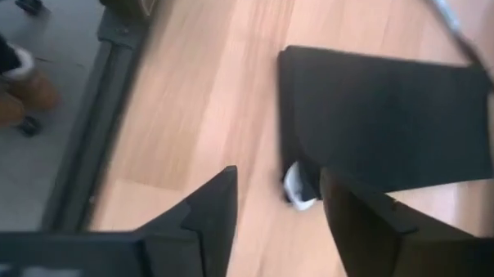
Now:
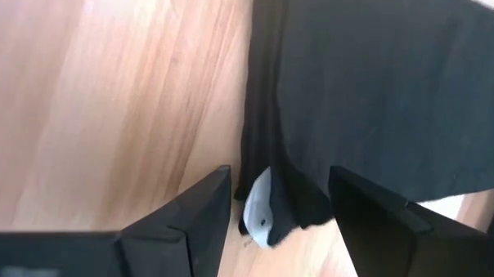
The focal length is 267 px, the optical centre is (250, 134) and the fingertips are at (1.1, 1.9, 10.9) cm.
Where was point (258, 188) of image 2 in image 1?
[292, 173]
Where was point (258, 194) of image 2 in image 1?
[292, 176]
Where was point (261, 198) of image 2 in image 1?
[295, 179]
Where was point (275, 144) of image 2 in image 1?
[297, 149]
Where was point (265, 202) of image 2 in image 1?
[295, 182]
